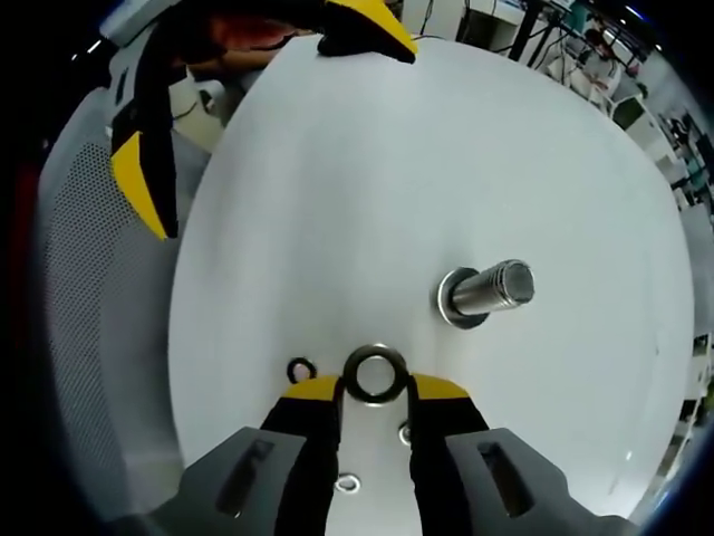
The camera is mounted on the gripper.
The camera is separated from point (296,305) by 141 millimetres.
From where the picture was taken, the large upright bolt at pixel (488,293) is about 85 millimetres away.
Looking through the camera, point (368,279) is about 144 millimetres away.
The scene depth at point (221,248) is 150 millimetres.
